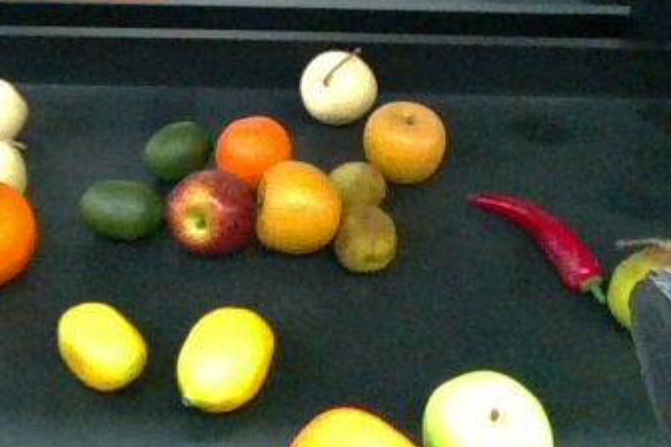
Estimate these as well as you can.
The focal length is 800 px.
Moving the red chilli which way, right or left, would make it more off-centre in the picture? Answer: Right.
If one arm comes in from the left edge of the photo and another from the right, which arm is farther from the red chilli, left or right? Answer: Left.
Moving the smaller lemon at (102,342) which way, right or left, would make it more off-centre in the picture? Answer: Left.
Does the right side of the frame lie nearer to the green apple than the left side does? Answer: Yes.
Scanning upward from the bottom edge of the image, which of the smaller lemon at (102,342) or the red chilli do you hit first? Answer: The smaller lemon.
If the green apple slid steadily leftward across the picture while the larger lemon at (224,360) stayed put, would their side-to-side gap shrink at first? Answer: Yes.
